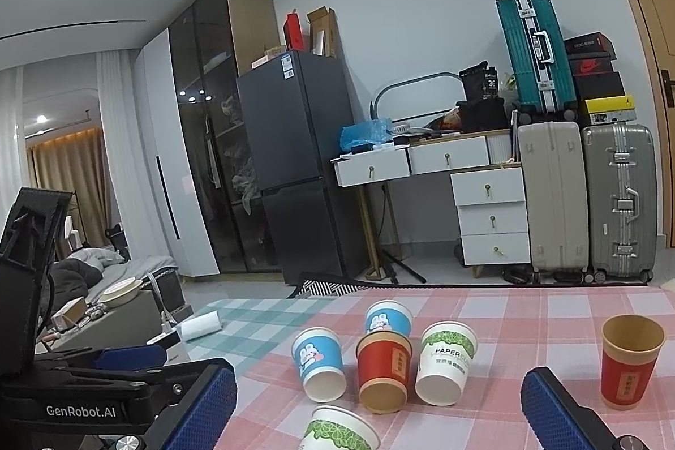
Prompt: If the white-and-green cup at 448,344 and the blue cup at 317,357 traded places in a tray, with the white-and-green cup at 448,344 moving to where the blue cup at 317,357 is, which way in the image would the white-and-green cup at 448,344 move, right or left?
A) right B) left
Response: B

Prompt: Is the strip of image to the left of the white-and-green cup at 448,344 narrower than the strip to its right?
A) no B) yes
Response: A

